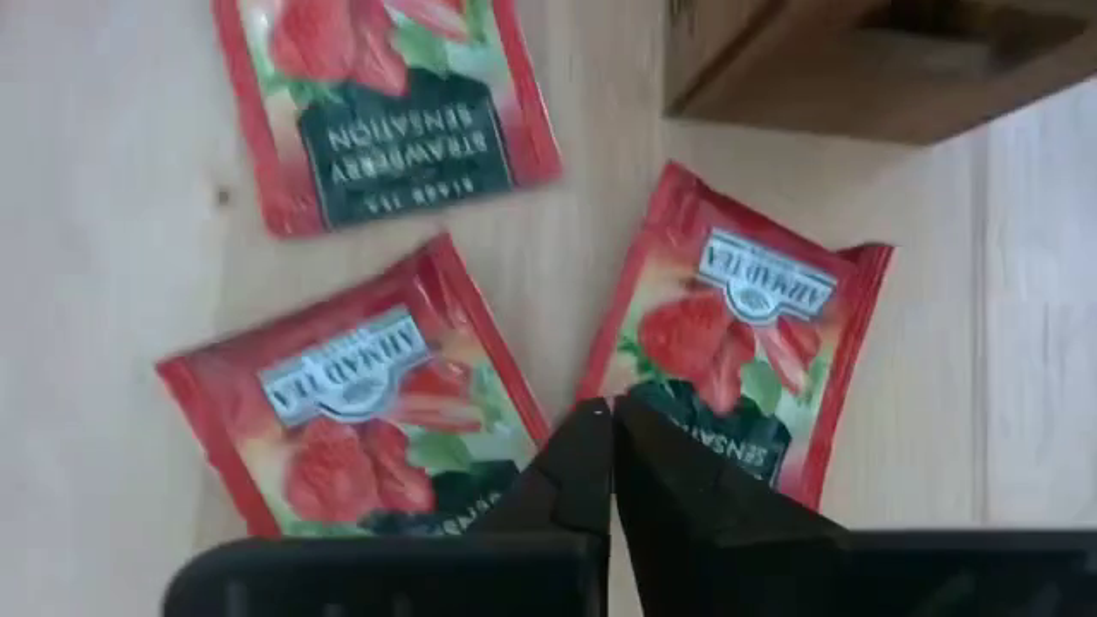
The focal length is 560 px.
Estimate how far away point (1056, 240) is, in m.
0.15
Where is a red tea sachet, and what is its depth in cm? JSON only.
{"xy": [395, 120], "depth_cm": 12.1}
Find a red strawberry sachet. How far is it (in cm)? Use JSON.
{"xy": [360, 408], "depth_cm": 11.7}
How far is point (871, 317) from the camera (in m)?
0.14
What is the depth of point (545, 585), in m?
0.04
